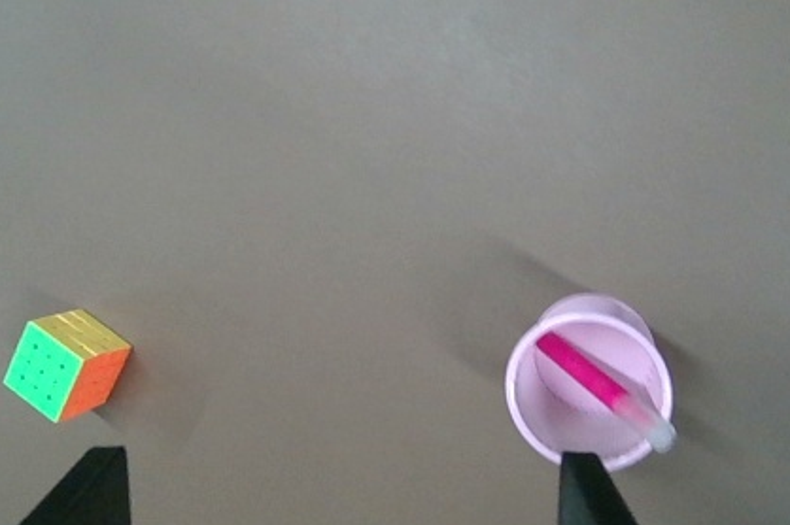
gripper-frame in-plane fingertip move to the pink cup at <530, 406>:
right by 9.6 cm, down by 7.9 cm
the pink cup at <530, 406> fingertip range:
30.7 cm
